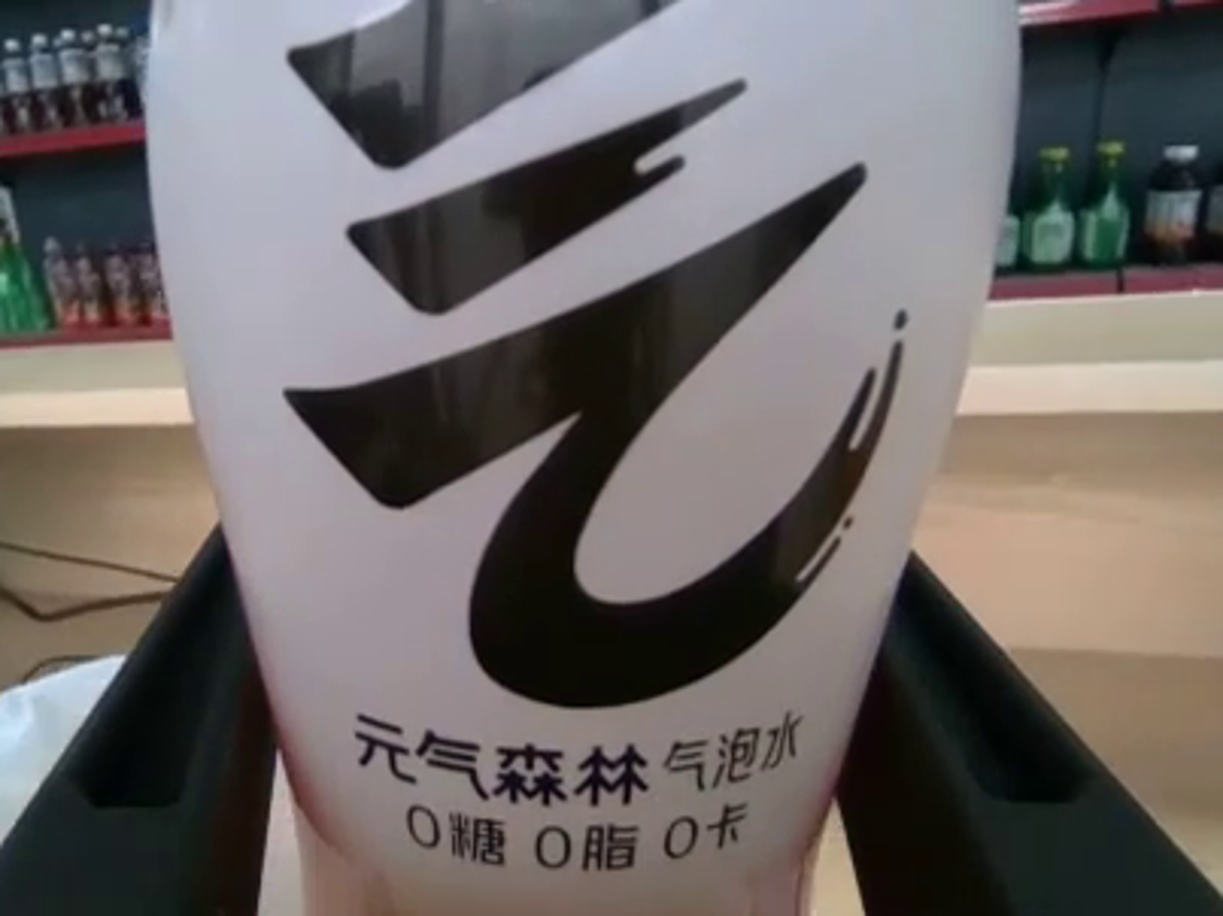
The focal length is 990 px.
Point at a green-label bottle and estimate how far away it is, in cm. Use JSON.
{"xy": [1106, 213], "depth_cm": 162.5}
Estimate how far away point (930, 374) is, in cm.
7.1
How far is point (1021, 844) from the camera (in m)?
0.07
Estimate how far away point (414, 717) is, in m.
0.08
